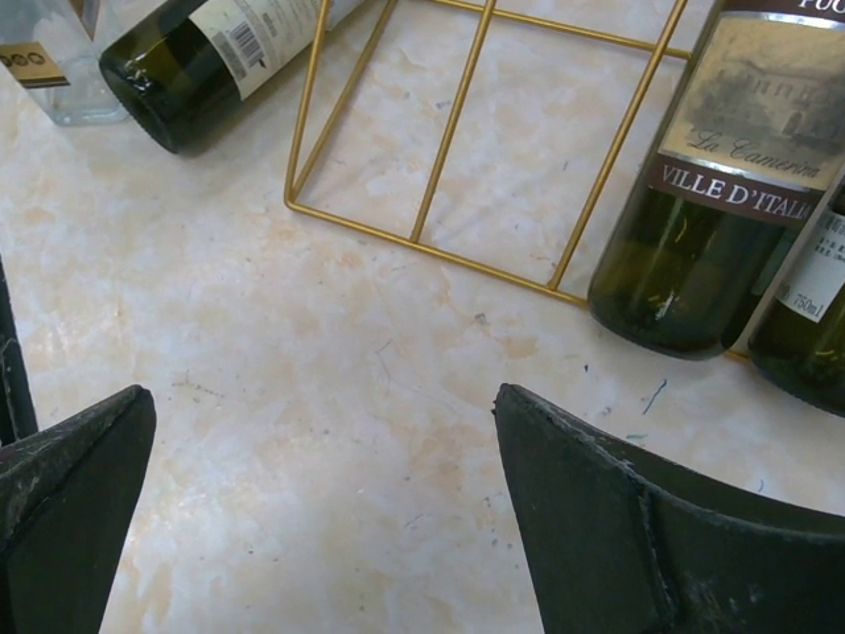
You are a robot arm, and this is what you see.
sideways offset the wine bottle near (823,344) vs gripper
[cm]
right 22.3 cm
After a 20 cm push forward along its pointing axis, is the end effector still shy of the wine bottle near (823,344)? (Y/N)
N
